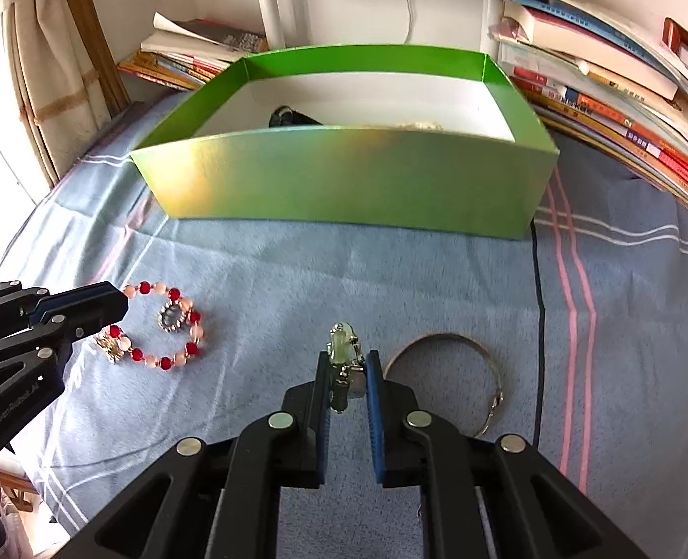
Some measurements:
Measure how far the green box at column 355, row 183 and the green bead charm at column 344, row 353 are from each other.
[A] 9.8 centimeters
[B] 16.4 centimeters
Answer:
A
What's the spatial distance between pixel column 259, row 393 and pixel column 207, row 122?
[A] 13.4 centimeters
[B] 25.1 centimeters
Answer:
B
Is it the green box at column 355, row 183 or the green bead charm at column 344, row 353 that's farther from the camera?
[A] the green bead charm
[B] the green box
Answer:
B
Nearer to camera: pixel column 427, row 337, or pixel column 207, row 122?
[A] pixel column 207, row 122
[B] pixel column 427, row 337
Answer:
B
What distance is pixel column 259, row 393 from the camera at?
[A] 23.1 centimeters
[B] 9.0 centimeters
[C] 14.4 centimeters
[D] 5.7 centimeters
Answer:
C
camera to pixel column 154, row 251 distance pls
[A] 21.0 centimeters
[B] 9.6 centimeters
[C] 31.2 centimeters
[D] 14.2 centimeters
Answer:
A
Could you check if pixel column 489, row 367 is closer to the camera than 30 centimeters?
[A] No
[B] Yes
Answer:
B
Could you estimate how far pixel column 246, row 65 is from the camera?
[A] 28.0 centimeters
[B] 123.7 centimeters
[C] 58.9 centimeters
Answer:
A
